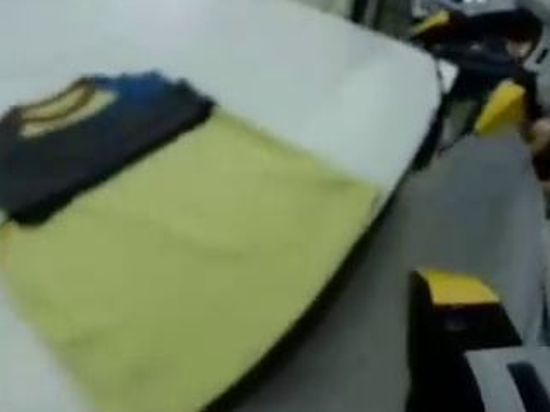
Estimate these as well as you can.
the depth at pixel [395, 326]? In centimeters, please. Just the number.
32.1
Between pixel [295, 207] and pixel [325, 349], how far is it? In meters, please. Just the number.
0.154
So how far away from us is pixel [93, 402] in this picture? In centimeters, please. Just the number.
21.9
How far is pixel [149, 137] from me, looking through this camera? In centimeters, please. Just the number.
41.8
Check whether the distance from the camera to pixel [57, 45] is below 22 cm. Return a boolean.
False
